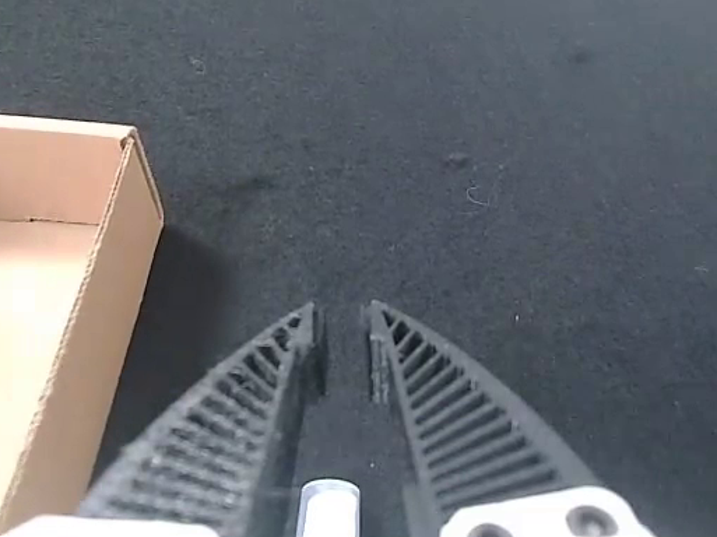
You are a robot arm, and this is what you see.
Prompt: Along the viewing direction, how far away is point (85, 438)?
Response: 18 cm

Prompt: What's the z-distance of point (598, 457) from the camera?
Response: 21 cm

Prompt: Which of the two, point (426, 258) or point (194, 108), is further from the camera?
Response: Point (194, 108)

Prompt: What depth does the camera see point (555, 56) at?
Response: 33 cm

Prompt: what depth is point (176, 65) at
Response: 31 cm

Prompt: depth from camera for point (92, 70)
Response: 31 cm

